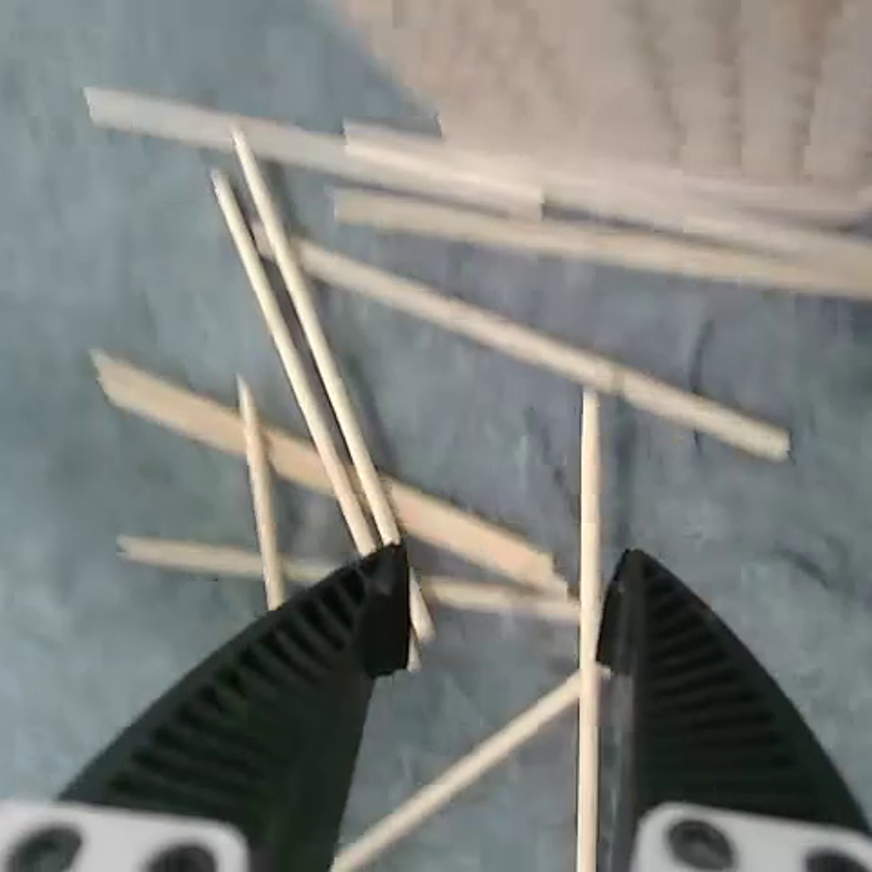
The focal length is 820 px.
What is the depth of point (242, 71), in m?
0.299
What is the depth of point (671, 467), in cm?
24.6
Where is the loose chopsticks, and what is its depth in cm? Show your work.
Location: (524, 346)
Edges: (302, 255), (789, 450)
Size in the image = √((789 - 302)² + (450 - 255)²) = 525 px
Physical size ≈ 17.1 cm
Depth = focal length × physical size / size in the image = 820 × 17.1 / 525 = 26.7 cm
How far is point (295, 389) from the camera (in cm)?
29.2
